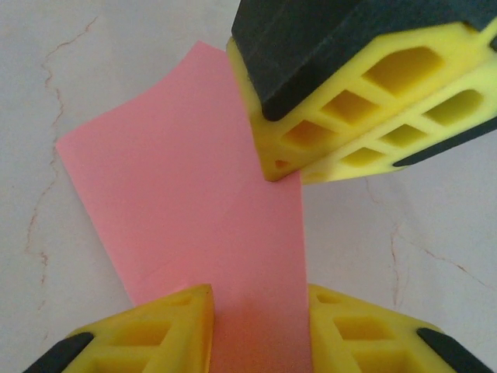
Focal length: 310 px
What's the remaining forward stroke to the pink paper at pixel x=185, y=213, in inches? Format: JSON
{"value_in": 1.7}
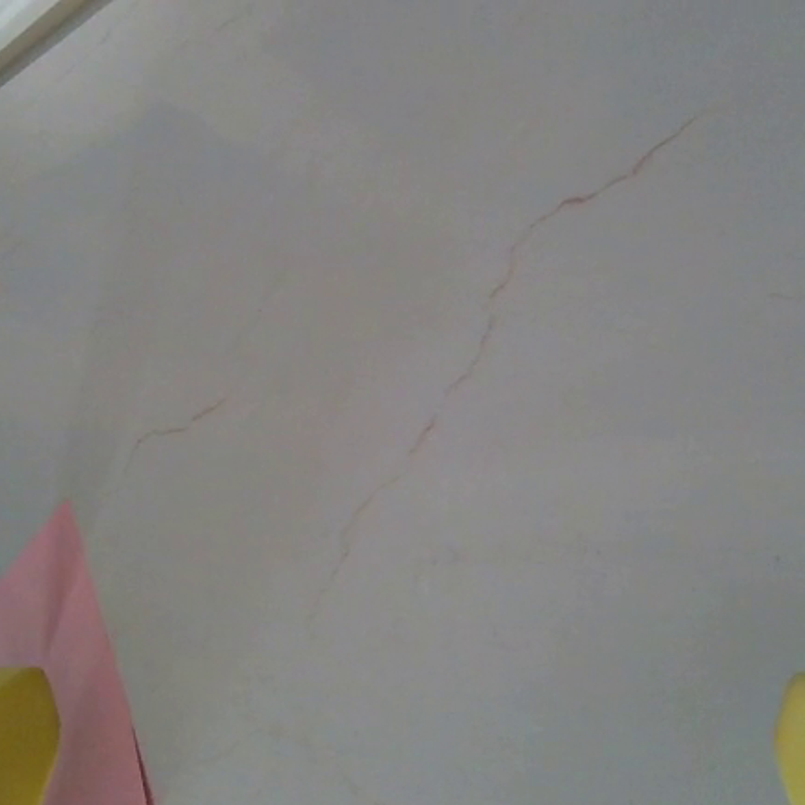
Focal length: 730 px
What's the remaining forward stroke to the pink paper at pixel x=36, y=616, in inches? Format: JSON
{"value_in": 10.8}
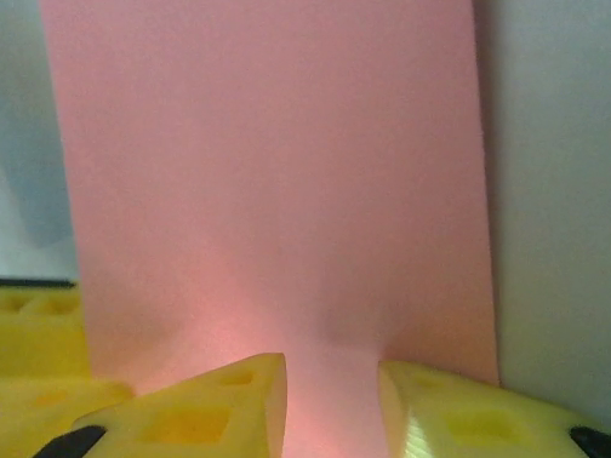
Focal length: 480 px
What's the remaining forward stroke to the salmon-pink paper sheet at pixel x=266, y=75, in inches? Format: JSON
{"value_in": 0.3}
